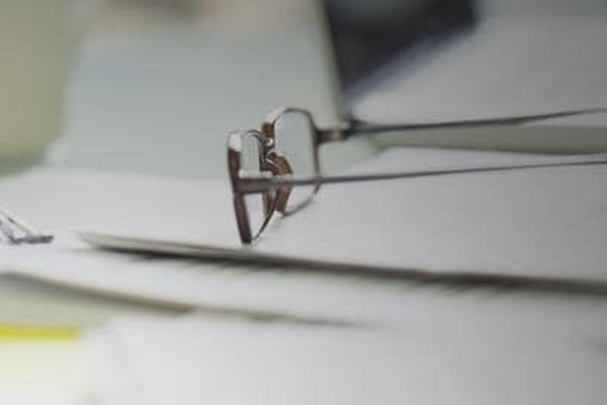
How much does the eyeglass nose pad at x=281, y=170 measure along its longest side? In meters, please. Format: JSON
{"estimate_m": 0.016}
